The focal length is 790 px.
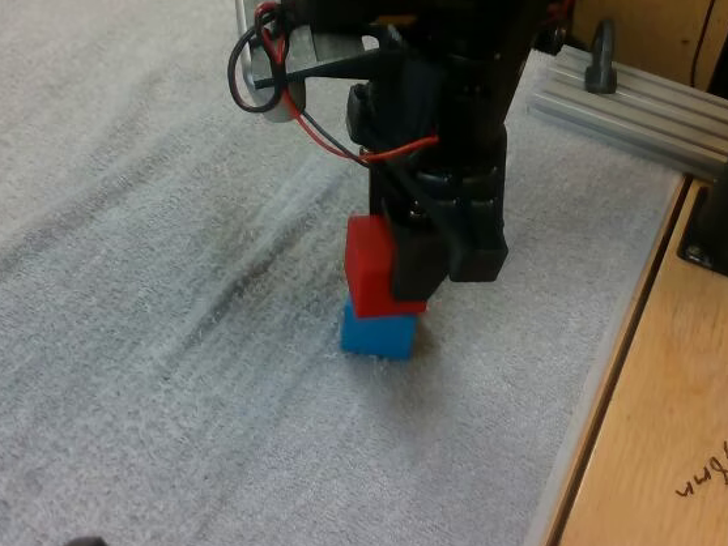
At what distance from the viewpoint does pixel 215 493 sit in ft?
1.34

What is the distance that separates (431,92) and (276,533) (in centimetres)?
22.9

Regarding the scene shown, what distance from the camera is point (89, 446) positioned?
0.42 m

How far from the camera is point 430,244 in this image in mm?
363

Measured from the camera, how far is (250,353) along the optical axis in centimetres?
47.1

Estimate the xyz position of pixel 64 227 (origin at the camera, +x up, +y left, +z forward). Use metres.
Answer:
(0.030, 0.198, 0.533)

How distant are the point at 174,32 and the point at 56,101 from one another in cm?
12.8

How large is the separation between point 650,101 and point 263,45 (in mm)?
421

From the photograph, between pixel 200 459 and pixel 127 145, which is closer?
pixel 200 459

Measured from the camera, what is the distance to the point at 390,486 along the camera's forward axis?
0.41 metres

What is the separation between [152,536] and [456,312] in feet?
0.72

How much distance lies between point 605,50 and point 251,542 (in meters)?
0.49

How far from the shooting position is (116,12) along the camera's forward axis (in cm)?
71.3

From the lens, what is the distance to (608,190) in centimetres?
58.2

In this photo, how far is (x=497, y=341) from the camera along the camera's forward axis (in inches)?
19.02

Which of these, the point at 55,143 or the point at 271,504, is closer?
the point at 271,504

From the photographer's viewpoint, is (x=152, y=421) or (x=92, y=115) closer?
(x=152, y=421)

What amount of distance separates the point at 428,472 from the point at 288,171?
25.7 centimetres

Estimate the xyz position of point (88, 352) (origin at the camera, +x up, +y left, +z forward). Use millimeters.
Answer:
(-46, 160, 467)

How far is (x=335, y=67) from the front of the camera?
0.32m

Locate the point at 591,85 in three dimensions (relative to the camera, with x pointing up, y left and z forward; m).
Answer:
(0.151, -0.183, 0.644)
